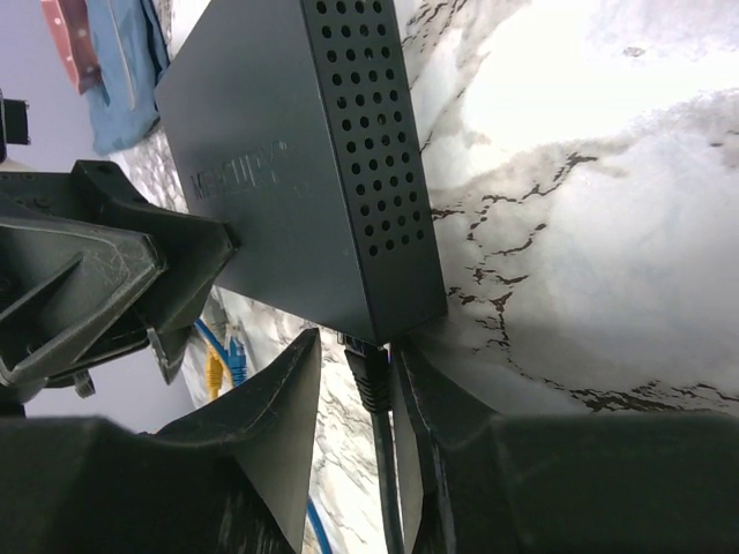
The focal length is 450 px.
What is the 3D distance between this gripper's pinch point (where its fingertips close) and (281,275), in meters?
0.03

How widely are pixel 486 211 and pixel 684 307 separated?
44 millimetres

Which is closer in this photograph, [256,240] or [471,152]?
[471,152]

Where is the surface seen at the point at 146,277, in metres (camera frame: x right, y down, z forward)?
(-0.076, -0.001, 0.151)

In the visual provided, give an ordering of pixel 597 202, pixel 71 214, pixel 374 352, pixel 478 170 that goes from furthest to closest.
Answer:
pixel 71 214 > pixel 374 352 > pixel 478 170 > pixel 597 202

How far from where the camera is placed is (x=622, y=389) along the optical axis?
0.293 ft

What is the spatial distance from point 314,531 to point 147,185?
0.36 meters

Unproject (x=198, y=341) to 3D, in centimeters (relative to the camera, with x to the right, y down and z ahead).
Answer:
(-19.3, 6.8, 50.0)

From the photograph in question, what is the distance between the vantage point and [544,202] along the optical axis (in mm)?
91

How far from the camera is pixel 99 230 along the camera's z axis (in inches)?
6.14

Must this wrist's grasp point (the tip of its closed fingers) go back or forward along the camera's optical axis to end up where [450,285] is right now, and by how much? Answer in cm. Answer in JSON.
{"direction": "back", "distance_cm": 2.7}

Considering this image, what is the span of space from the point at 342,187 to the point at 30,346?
152 millimetres

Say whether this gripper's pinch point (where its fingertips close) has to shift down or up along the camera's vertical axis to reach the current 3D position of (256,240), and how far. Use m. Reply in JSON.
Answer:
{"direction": "up", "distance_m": 0.033}

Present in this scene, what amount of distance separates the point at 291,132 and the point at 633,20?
0.08 meters

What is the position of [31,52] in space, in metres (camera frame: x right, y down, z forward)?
(-0.451, -0.300, 0.593)

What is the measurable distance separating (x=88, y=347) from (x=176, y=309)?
0.04m

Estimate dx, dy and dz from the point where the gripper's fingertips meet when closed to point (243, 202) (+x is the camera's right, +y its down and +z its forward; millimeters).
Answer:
(-40, -47, 11)

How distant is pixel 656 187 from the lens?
73 millimetres

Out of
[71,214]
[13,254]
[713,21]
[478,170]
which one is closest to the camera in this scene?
[713,21]

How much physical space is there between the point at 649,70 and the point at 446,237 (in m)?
0.06

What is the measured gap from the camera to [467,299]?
4.67 inches

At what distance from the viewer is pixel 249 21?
4.53 inches

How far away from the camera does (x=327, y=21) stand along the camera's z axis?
0.320 feet

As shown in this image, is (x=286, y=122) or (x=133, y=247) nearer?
(x=286, y=122)

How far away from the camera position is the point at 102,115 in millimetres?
499

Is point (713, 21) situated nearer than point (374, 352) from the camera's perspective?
Yes

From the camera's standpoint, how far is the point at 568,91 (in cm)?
8.0
